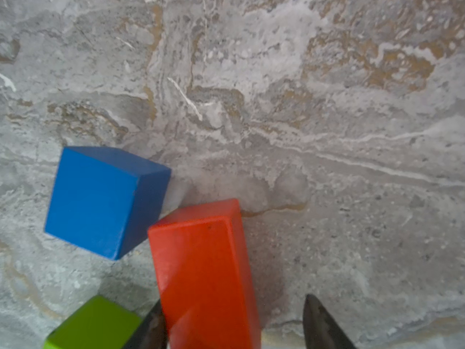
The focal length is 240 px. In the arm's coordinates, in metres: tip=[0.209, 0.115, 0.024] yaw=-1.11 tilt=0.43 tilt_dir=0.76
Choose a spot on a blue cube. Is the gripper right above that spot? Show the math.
Blue cube: pixel (109, 188)
Where the gripper would land: (240, 310)
Offset right in the image ≈ -0.043 m
Offset up in the image ≈ 0.046 m
Image right, in the arm's axes = (cos(yaw), sin(yaw)) = (cos(-1.11), sin(-1.11)) = (0.445, -0.896)
Image up, in the arm's axes = (-sin(yaw), cos(yaw)) = (0.896, 0.445)
Move = offset right × image right + offset up × image up = -0.043 × (0.445, -0.896) + 0.046 × (0.896, 0.445) = (0.022, 0.059) m
Target = tip + move = (0.209, 0.115) + (0.022, 0.059) = (0.231, 0.174) m
Distance to move = √(0.022² + 0.059²) = 0.063 m
Lined up (within 0.02 m)? 0.063 ≥ 0.02, so no
